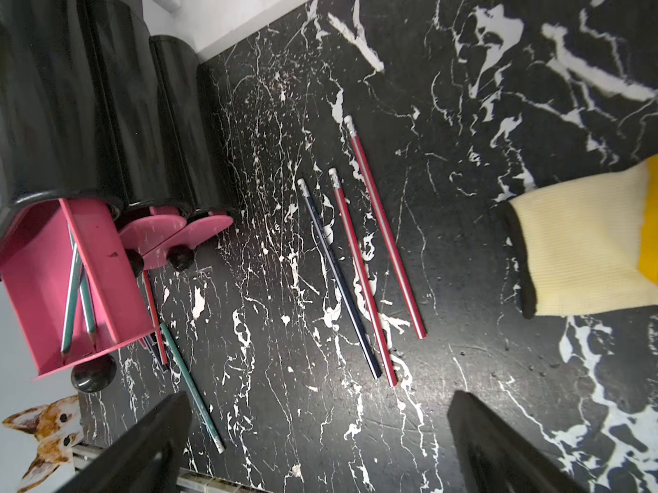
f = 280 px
### Taking 50 cm as the threshold, is the surface at [83, 387] beyond it from the camera?
Nope.

### Let me know the depth of the surface at [106, 291]. No need to be exact.
The camera sees the surface at [106, 291] at a depth of 18 cm.

### Depth to the surface at [316, 262], please. No need to be exact.
Seen from the camera, the surface at [316, 262] lies at a depth of 28 cm.

### Which one is more in the foreground, the surface at [328, 321] or the surface at [441, 269]?
Checking the surface at [328, 321] against the surface at [441, 269], the one with less depth is the surface at [441, 269].

### quick check: the surface at [522, 246] or the surface at [58, 428] closer to cam?
Of the surface at [522, 246] and the surface at [58, 428], the one in front from the camera's view is the surface at [522, 246].

### Work out how far the surface at [83, 387] is from the surface at [441, 269]. No need to be exact.
The distance separating the surface at [83, 387] and the surface at [441, 269] is roughly 31 cm.

